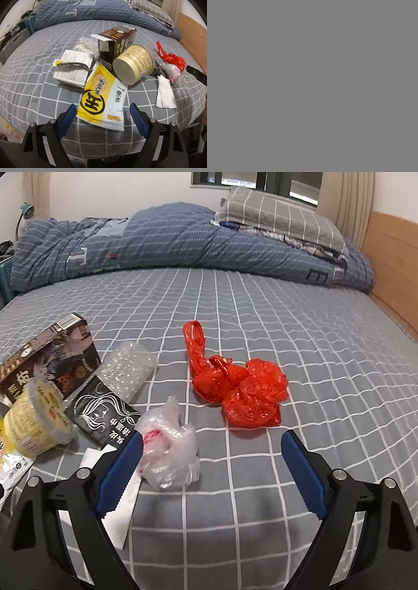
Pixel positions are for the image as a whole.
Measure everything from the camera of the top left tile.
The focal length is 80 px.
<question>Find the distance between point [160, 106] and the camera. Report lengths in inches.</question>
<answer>5.5 inches</answer>
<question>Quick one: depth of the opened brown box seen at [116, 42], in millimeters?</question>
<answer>137 millimeters</answer>
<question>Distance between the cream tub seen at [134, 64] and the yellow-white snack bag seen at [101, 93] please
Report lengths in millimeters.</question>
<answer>79 millimeters</answer>
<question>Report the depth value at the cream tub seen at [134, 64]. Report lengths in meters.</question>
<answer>0.132 meters</answer>
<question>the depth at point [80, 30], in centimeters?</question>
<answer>39.9 centimeters</answer>
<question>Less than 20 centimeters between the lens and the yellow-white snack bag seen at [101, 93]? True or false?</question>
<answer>true</answer>
